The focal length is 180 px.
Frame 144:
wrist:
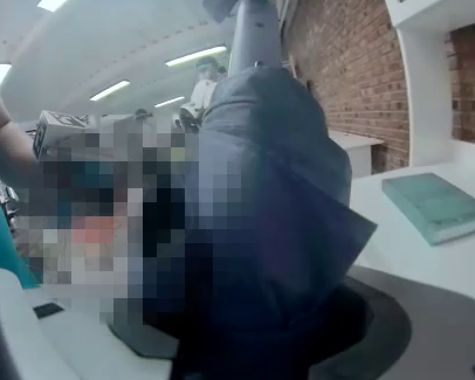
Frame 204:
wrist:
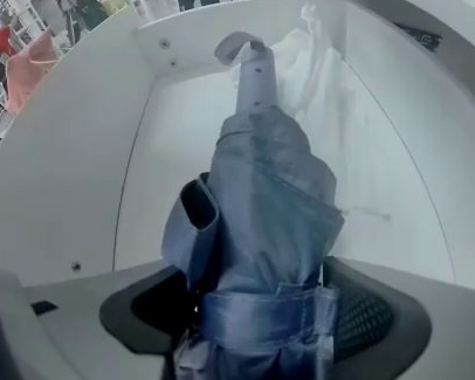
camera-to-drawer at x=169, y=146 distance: 18.5 cm
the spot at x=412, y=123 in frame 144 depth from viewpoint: 40.4 cm
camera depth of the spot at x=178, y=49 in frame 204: 20.2 cm
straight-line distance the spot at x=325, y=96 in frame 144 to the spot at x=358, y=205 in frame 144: 180.3 cm
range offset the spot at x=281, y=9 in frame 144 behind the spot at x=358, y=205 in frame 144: 117.1 cm
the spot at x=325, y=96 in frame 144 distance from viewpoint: 167.0 cm
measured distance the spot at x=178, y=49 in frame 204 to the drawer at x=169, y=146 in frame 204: 14.9 cm
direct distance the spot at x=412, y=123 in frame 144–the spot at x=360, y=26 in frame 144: 93.3 cm
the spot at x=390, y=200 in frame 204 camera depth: 12.5 cm
